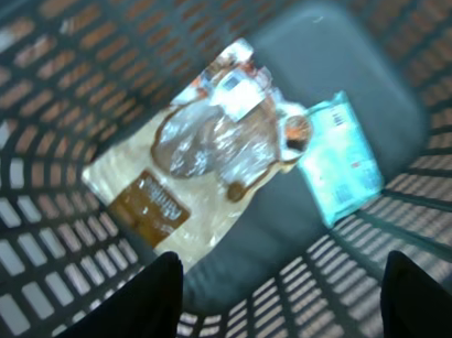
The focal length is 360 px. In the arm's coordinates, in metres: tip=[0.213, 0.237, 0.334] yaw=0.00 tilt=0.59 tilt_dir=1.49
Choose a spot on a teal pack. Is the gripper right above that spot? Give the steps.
Teal pack: pixel (337, 165)
Spot straight below the gripper: (259, 212)
Error right in the picture: about 0.083 m
Error up in the picture: about 0.051 m
Picture right, in the arm's axes = (cos(yaw), sin(yaw)) = (cos(0.00), sin(0.00)) = (1.000, 0.000)
Picture up, in the arm's axes = (-sin(yaw), cos(yaw)) = (0.000, 1.000)
Move = error right * picture right + error up * picture up = 0.083 * (1.000, 0.000) + 0.051 * (0.000, 1.000) = (0.083, 0.051) m
Goal = tip + move = (0.213, 0.237) + (0.083, 0.051) = (0.296, 0.288) m
Distance to move = sqrt(0.083^2 + 0.051^2) = 0.097 m
Lined up (within 0.02 m)? 0.097 >= 0.02, so no
